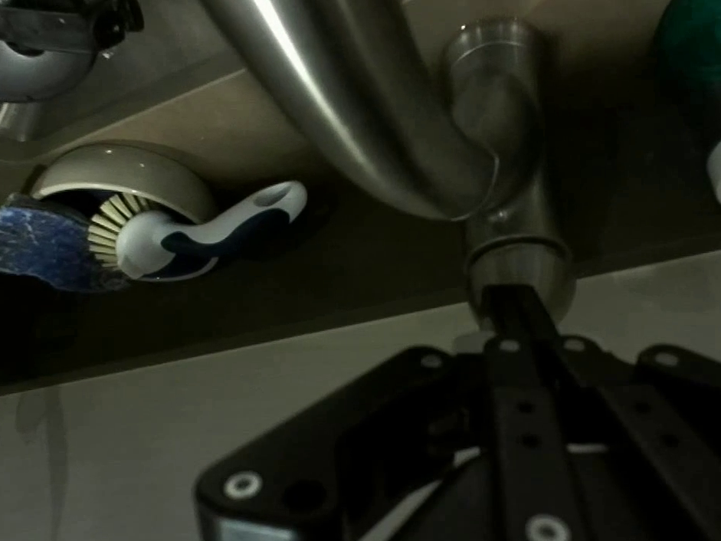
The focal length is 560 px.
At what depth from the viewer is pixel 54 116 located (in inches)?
16.60

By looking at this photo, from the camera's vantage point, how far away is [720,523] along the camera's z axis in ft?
0.218

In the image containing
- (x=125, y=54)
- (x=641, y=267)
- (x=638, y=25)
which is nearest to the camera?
(x=638, y=25)

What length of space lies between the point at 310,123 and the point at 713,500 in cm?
9.7

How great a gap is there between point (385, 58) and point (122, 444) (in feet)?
1.467

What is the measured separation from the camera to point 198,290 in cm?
47.7

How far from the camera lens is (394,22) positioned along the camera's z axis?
11.1 cm

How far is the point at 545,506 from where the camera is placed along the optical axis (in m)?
0.071

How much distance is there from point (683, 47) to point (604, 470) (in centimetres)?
27.9

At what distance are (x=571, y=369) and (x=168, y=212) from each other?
1.161 feet

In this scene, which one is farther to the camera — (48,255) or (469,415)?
(48,255)

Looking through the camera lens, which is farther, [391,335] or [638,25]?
[391,335]

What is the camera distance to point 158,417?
465mm

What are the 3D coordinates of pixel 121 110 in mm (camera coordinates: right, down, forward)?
(-157, -106, 389)

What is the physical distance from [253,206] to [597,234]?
22.6 centimetres

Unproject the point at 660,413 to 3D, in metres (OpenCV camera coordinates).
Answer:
(0.052, 0.025, 0.092)

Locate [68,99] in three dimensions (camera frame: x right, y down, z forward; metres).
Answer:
(-0.199, -0.118, 0.407)

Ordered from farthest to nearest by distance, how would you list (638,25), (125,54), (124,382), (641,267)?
(124,382)
(125,54)
(641,267)
(638,25)

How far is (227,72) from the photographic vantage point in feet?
1.144

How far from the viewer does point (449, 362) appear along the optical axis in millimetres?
123

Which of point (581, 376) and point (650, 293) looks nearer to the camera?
point (581, 376)

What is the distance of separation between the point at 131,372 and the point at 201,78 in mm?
272

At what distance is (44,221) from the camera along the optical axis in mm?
392
